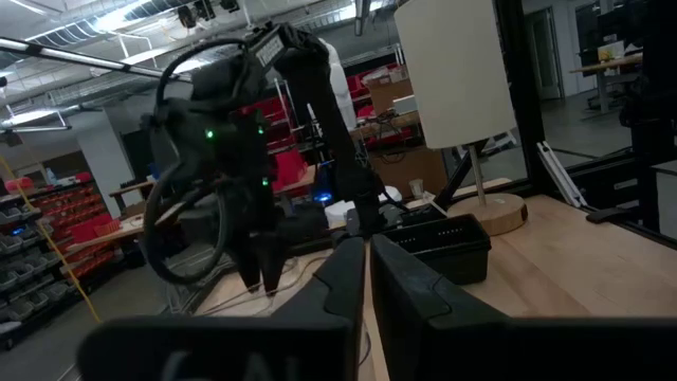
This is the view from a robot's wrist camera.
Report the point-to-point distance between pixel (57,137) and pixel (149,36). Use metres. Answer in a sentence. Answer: Between pixel (57,137) and pixel (149,36), the distance is 2.13 m.
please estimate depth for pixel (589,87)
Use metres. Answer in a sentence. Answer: The range from the camera to pixel (589,87) is 4.75 m.
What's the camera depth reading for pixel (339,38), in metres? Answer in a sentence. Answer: The photo places pixel (339,38) at a depth of 4.66 m.
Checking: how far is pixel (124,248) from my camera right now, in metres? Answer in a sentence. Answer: In this image, the depth of pixel (124,248) is roughly 4.11 m.
